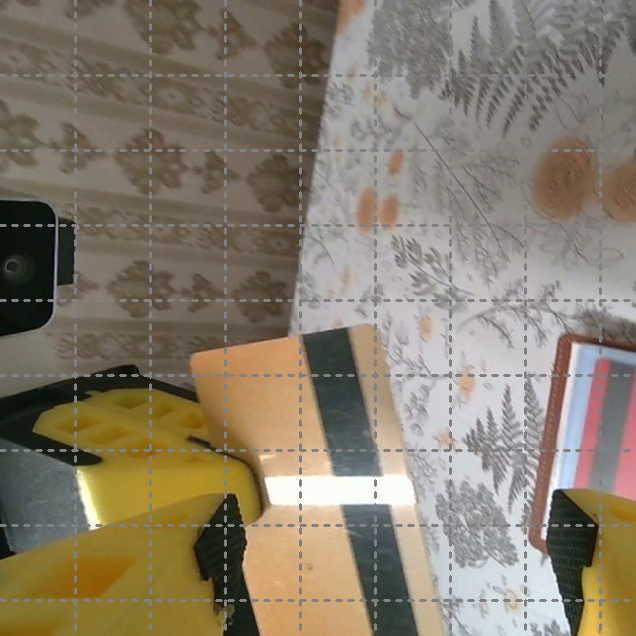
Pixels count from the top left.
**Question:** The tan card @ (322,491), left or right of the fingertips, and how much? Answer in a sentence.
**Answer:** Centering the tool tip on the tan card @ (322,491) calls for a sideways translation of 1.7 cm to the left.

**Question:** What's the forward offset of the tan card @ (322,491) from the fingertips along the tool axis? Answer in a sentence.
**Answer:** The fingertips would come level with the tan card @ (322,491) after a forward move of 2.4 cm.

